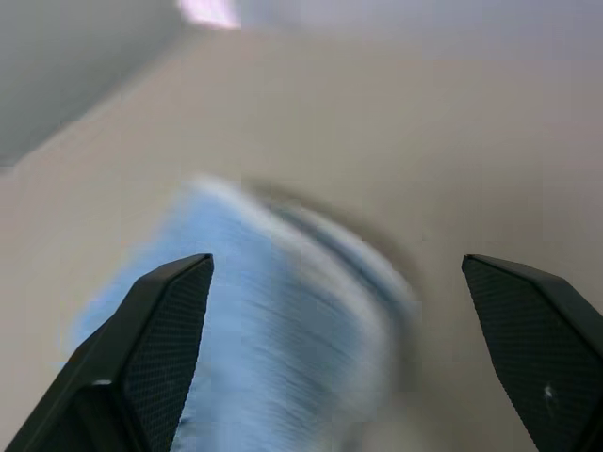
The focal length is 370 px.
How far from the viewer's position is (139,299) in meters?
0.070

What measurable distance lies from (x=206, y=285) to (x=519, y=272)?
0.073 meters

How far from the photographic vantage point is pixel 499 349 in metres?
0.085

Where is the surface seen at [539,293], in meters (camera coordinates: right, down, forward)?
(0.047, 0.013, 0.071)

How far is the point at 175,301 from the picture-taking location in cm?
7.5

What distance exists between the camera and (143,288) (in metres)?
0.073

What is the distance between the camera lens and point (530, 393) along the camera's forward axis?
0.074 m

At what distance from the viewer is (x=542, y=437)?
70 millimetres

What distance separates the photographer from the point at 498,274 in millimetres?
85

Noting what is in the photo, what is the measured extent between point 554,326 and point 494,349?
23mm

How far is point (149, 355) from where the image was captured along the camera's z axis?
6.3cm

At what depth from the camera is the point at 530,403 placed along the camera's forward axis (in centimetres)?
7.4

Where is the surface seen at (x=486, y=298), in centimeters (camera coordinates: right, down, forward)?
(4.7, 1.8, 9.2)

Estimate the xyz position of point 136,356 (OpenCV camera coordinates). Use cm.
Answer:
(-2.6, 2.1, 6.0)
